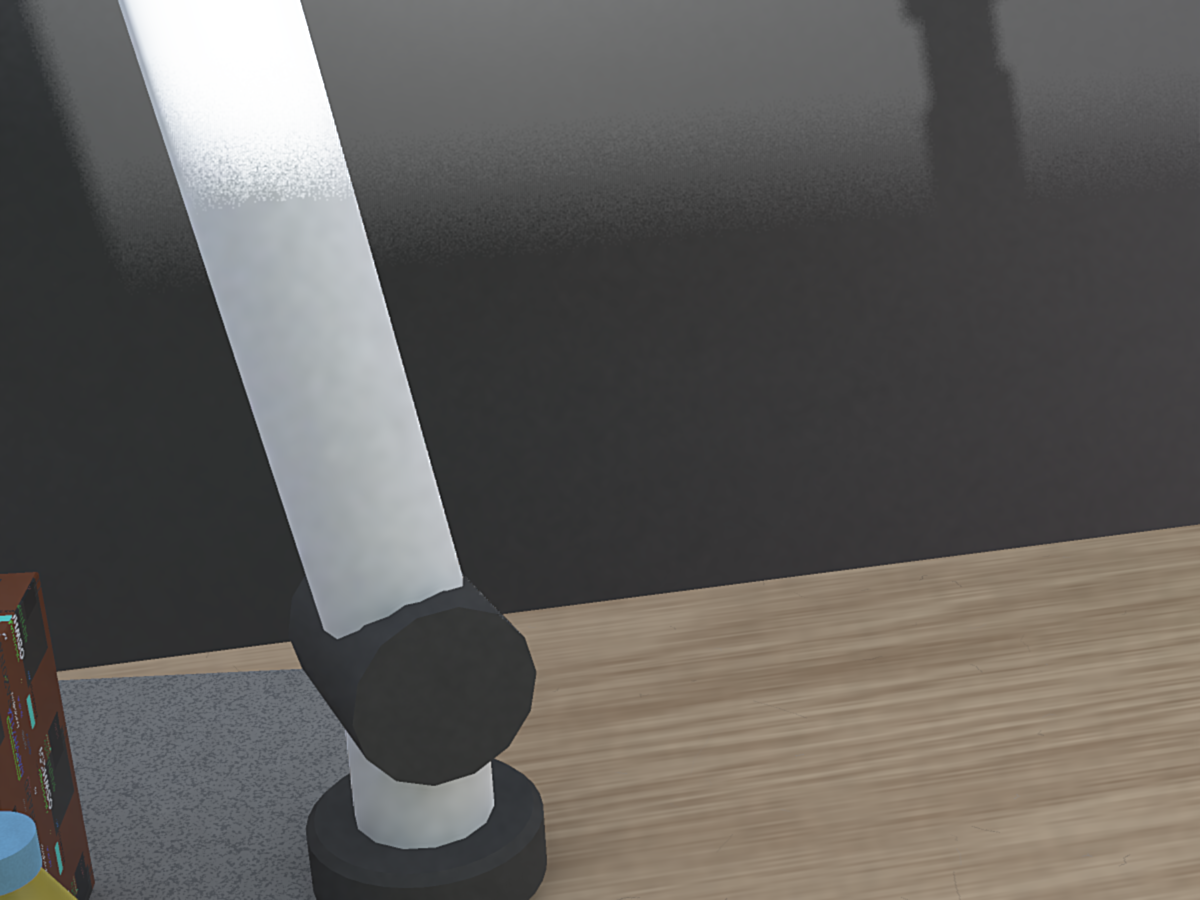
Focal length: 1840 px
(1) Would you say the point at (544,680) sits under 0.67 metres away from the camera?
Solution: nope
(2) I want to know how far the point at (32,885) is from the camera.
Solution: approx. 0.604 metres
(3) camera-to-point at (312,708) minus camera-to-point at (338,867)?
Solution: approx. 0.185 metres
(4) How far does the camera sit from the point at (122,9)?
Solution: approx. 0.632 metres
(5) How much distance separates the camera from the point at (1049,76)?
Solution: approx. 1.346 metres
(6) From the camera's point of view, is the point at (382,557) more than 0.39 metres away?
Solution: yep
